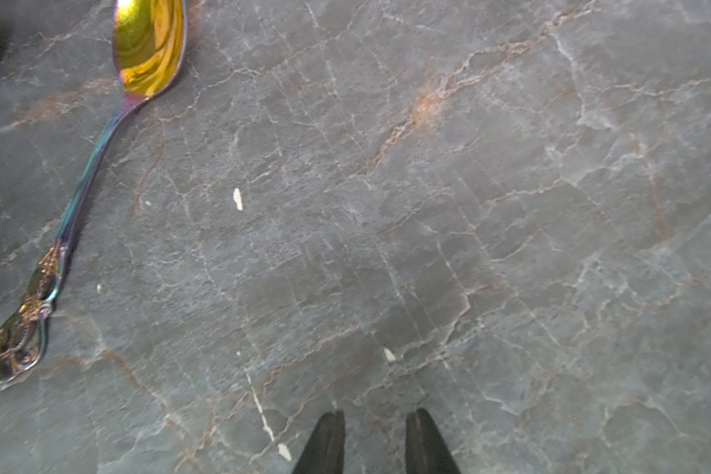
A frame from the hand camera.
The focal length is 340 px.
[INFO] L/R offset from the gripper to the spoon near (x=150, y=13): Left by 9.2 cm
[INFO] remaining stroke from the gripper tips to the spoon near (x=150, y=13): 9.5 cm
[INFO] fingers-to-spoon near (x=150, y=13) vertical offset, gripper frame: Up by 10.1 cm
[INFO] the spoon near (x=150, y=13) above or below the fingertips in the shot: Above
